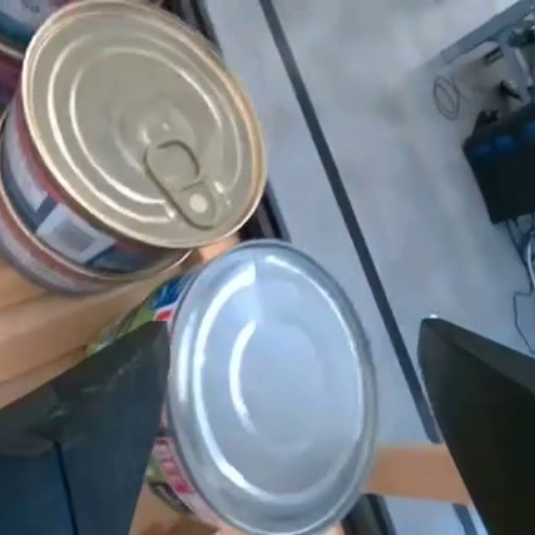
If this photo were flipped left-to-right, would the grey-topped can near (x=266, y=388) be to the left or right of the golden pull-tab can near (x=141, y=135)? Left
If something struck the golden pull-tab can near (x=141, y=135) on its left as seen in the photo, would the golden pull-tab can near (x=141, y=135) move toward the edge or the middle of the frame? The middle
